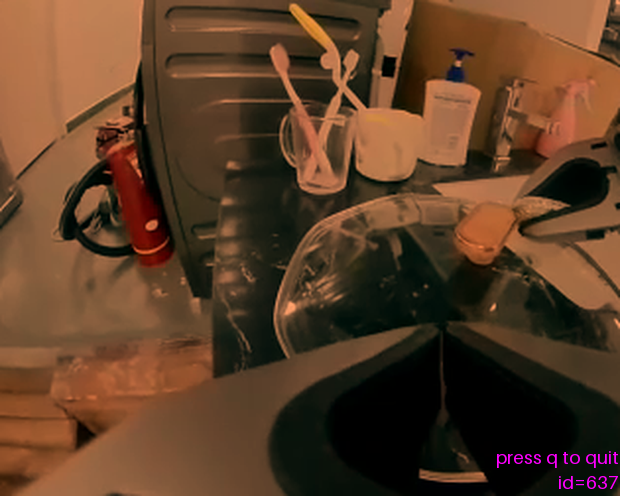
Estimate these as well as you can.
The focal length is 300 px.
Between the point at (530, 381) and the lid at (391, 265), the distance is 21 centimetres.
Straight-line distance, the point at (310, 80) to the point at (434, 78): 36 centimetres.
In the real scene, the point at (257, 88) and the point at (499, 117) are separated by 52 centimetres, point to point.
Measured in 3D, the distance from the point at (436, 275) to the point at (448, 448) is 15 centimetres.
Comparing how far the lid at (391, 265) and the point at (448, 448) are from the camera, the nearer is the point at (448, 448).
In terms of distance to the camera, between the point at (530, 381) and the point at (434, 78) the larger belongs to the point at (434, 78).
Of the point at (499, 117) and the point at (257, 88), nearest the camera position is the point at (499, 117).
